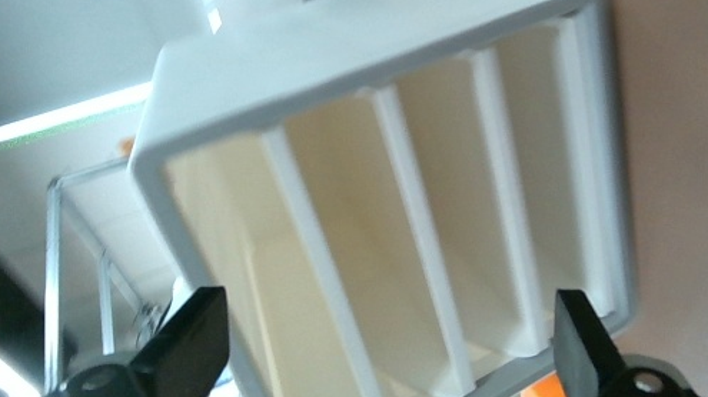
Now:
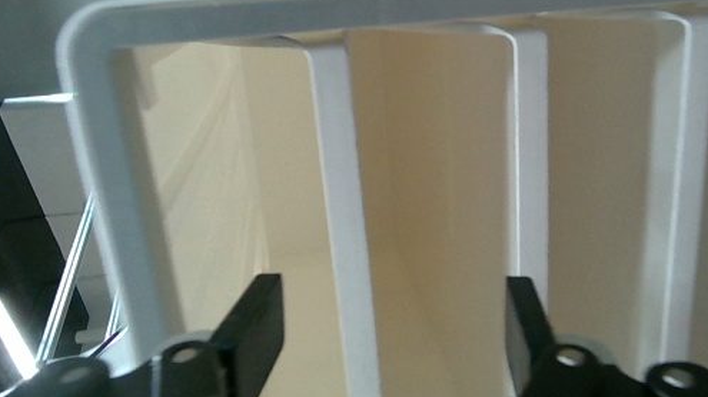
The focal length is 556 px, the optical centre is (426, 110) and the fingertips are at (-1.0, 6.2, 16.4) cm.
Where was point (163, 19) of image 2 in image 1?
[179, 142]
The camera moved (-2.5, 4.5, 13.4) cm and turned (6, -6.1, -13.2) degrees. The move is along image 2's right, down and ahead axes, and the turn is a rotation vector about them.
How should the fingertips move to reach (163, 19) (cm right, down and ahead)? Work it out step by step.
Same point in image 1: (179, 142)
Lens distortion: small
Without the rotation = (179, 142) rotated by (-6, 6.1, 13.2) degrees = (238, 149)
Disparity in y = 149 - 19 = 130 px
Pixels from centre = 149 - 110 = 39 px
Depth = (focal length * move down - pixels from centre * move ahead) / disparity = (556 * 4.5 - 39 * 13.4) / 130 = (2502 - 522.6) / 130 = 1979.4 / 130 = 15.2 cm
Right of the camera = (x - centre x) * depth / focal length = (163 - 426) * 15.2 / 556 = -7.2 cm
Down from the camera = (y - centre y) * depth / focal length = (19 - 110) * 15.2 / 556 = -2.5 cm
From the fingertips = (right, down, depth) - fingertips = (-7.2, -2.5, 15.2) - (-1.0, 6.2, 16.4) = (-6.2, -8.7, -1.2) cm
Would closing now pinch that exact spot? no
